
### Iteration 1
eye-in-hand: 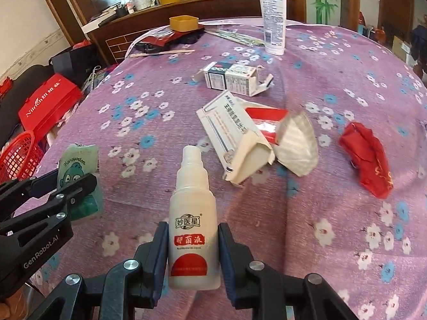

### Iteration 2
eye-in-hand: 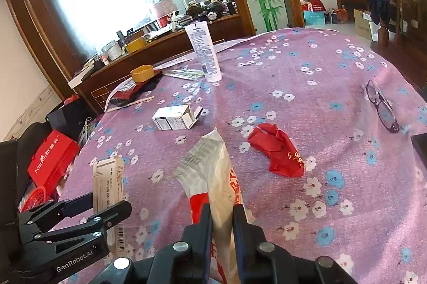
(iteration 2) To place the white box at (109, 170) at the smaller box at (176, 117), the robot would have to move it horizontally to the right in the image.
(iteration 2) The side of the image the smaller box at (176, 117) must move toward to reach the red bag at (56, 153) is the left.
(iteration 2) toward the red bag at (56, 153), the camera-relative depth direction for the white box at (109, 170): farther
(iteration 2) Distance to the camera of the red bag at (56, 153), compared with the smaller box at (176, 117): farther.
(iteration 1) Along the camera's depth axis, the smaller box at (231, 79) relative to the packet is farther.
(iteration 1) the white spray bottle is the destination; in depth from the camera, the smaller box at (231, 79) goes closer
